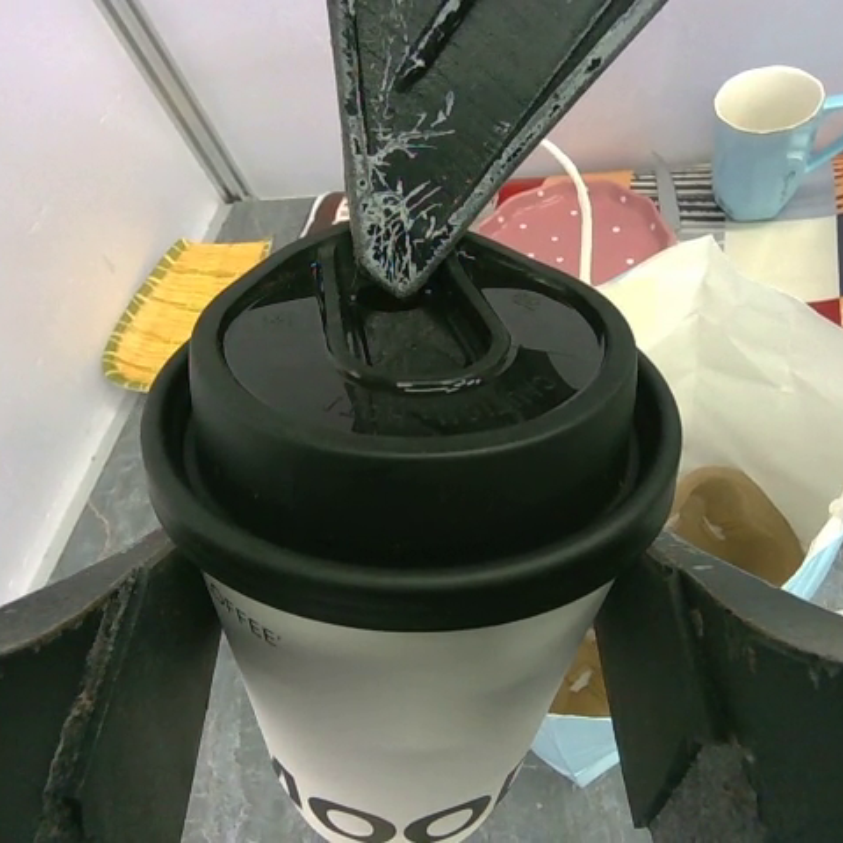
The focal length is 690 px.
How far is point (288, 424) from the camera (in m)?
0.08
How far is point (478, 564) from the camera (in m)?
0.08
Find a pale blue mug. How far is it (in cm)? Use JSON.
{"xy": [770, 109], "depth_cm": 59.0}
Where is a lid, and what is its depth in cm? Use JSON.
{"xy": [357, 446], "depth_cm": 7.9}
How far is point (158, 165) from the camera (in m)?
0.80
